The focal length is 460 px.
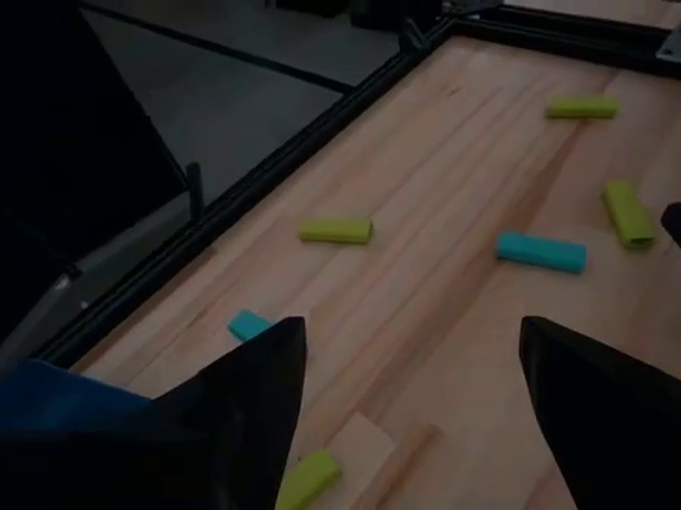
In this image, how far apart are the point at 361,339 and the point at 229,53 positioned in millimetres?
2662

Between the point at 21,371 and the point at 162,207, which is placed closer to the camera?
the point at 21,371

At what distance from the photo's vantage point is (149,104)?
2.497 metres

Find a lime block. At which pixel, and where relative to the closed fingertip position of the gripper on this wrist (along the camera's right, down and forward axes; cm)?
(309, 479), offset (-3.8, 14.0, 21.7)

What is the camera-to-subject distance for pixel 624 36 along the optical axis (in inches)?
22.69

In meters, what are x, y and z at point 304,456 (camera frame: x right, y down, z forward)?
(-0.027, 0.153, 0.348)

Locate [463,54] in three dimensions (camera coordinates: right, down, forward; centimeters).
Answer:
(17.8, -29.0, 65.5)

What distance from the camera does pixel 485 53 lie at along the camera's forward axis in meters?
0.645

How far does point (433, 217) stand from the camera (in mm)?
473

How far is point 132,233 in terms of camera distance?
6.014ft

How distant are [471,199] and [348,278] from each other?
0.514ft

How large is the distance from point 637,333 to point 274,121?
200.5cm

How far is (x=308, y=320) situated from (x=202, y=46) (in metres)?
2.831

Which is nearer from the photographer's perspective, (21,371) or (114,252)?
(21,371)

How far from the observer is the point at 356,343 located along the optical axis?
39.9 cm

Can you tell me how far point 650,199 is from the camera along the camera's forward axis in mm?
427

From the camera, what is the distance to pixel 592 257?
402 millimetres

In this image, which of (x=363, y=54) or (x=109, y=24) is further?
(x=109, y=24)
